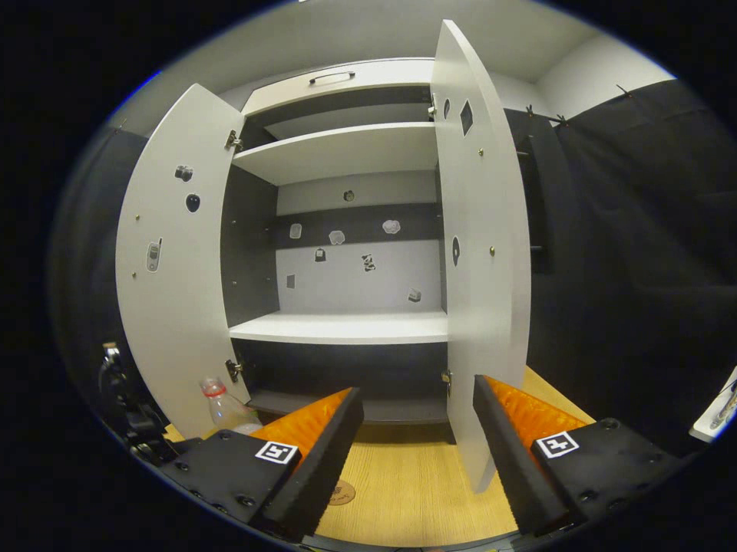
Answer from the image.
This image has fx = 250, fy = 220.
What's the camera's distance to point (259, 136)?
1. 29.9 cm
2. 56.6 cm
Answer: 2
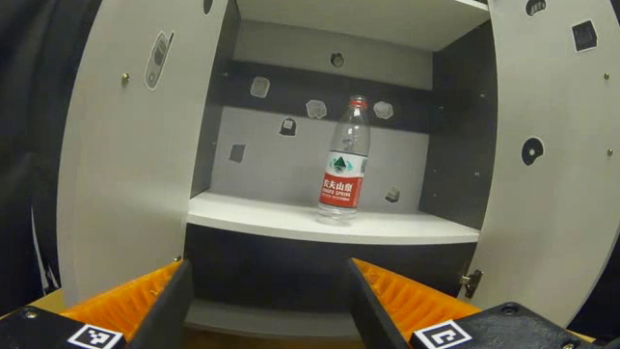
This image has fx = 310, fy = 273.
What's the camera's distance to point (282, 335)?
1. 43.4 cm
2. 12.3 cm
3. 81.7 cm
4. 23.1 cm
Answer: 1
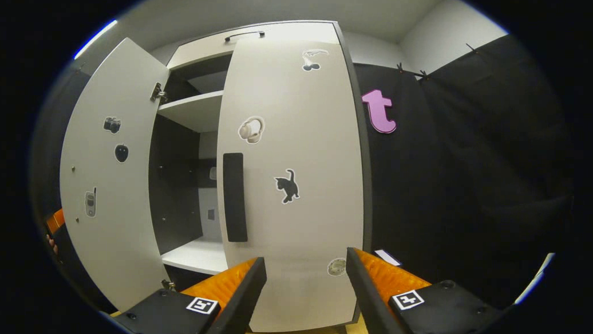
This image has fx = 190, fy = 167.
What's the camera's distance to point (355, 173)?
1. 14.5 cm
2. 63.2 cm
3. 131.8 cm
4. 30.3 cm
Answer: 4
